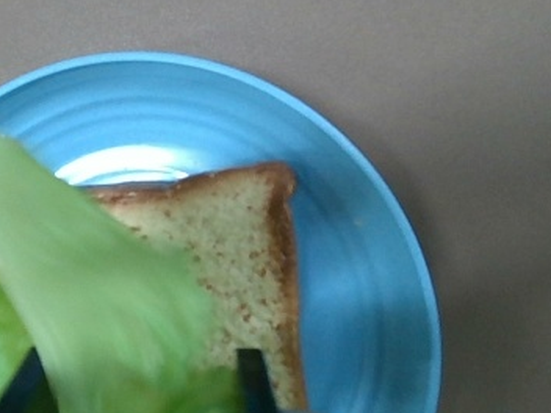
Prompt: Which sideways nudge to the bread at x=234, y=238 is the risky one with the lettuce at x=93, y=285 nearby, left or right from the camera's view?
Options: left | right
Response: left

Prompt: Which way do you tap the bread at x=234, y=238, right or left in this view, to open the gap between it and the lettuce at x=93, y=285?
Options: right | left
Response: right

